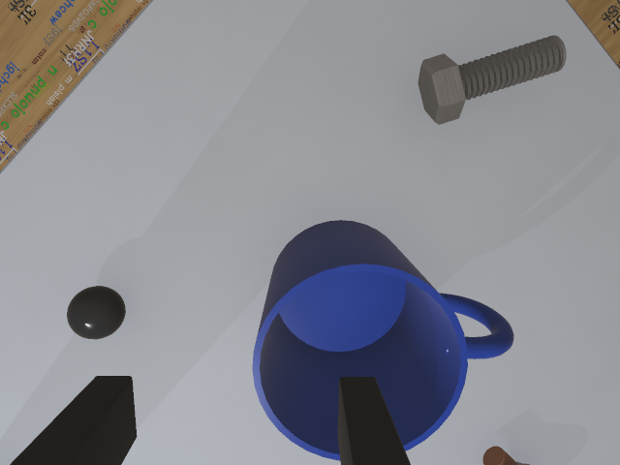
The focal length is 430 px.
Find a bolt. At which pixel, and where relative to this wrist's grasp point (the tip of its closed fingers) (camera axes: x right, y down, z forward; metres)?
[484, 76], offset (0.110, -0.124, 0.130)

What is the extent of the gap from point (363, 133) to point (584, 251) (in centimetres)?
16.1

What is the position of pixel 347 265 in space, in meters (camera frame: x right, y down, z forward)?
(0.015, 0.013, 0.170)

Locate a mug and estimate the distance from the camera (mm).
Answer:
(362, 336), 279 mm

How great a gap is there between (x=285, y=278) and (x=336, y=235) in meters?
0.043

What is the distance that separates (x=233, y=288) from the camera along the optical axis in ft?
0.904

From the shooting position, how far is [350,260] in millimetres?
177

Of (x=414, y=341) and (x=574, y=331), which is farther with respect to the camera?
(x=574, y=331)

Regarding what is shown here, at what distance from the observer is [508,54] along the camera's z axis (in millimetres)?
231

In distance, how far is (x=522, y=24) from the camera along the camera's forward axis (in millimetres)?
247

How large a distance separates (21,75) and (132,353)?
776 millimetres

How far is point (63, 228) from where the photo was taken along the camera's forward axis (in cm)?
26.6

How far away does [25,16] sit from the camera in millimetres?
791

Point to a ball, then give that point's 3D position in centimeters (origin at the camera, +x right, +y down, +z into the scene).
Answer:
(96, 312), at (-12.2, 4.6, 24.6)

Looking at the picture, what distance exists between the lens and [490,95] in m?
0.254

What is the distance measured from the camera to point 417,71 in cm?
25.1

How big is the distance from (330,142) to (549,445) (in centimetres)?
26.0

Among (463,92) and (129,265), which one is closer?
(463,92)

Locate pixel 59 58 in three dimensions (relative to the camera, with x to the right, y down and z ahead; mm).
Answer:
(-470, -326, 807)
